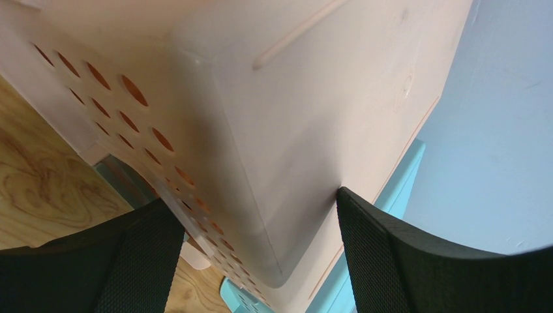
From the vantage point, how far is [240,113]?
0.066 m

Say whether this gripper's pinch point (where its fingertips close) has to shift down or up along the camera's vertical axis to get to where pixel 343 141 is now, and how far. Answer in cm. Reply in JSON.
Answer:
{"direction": "up", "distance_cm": 2.5}

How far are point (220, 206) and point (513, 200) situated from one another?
0.443m

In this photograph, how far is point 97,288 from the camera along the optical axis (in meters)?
0.071

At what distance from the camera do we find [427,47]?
17.3cm

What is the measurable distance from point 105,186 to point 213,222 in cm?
6.7

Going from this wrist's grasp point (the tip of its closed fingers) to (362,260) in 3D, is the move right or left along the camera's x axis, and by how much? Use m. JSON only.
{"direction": "right", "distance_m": 0.039}

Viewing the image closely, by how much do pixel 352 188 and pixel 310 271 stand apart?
0.052 meters

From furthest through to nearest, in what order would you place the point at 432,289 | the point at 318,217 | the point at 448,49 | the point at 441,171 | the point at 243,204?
the point at 441,171
the point at 448,49
the point at 318,217
the point at 243,204
the point at 432,289

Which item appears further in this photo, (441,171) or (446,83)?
(441,171)

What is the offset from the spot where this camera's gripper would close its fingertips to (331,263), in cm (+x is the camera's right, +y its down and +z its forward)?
(4.5, 5.4, 4.1)

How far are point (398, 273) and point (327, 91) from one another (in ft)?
0.191

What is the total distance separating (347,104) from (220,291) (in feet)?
0.704

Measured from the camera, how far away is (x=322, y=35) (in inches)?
3.10

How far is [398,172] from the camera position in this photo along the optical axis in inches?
12.31

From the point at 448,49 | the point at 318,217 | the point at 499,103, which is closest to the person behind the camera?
the point at 318,217

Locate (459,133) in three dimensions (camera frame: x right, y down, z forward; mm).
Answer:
(237, -27, 356)

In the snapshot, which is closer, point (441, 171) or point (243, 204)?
point (243, 204)

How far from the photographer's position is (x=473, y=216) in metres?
0.430

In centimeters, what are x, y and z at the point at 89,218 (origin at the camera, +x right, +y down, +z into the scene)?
(-8.8, 3.0, 13.2)

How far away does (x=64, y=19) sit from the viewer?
6.7 cm

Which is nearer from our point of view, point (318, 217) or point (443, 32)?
point (318, 217)

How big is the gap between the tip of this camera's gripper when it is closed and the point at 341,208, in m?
0.042

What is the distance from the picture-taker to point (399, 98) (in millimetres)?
165

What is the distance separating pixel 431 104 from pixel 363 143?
15.7 centimetres

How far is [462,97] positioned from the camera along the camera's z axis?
325 millimetres

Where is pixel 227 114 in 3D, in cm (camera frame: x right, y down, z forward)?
(-1.0, -0.9, 6.3)
